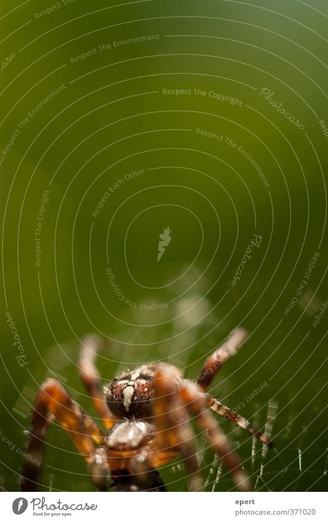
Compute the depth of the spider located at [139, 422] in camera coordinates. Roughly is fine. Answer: 8 cm
